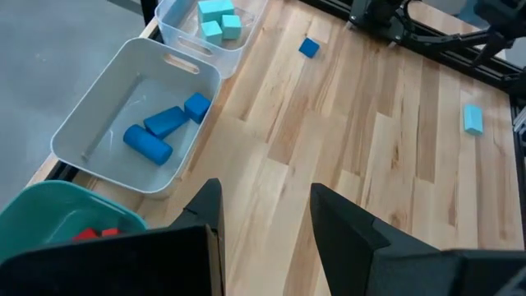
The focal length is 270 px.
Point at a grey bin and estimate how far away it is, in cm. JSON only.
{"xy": [99, 111], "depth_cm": 35.4}
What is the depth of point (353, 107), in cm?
49.8
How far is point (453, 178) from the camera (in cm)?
48.7
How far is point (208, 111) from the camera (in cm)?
37.1
